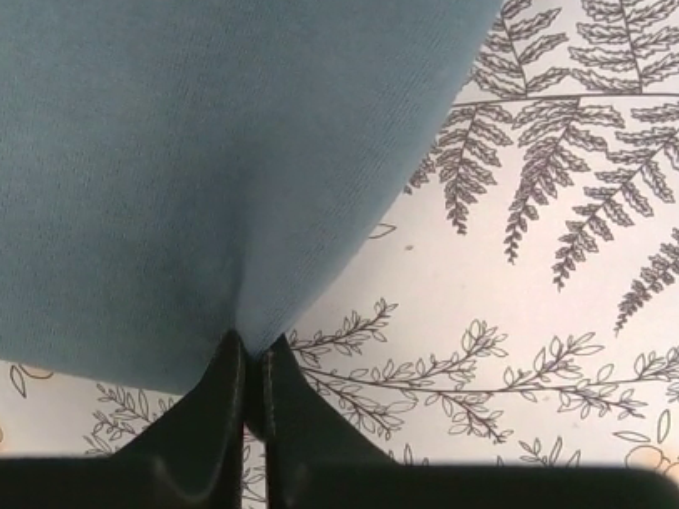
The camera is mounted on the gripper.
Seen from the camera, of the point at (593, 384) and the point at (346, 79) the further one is the point at (593, 384).
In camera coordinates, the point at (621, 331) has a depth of 15.4 centimetres.
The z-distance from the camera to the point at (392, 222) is 14.1 centimetres.
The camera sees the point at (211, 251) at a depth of 13.6 centimetres.
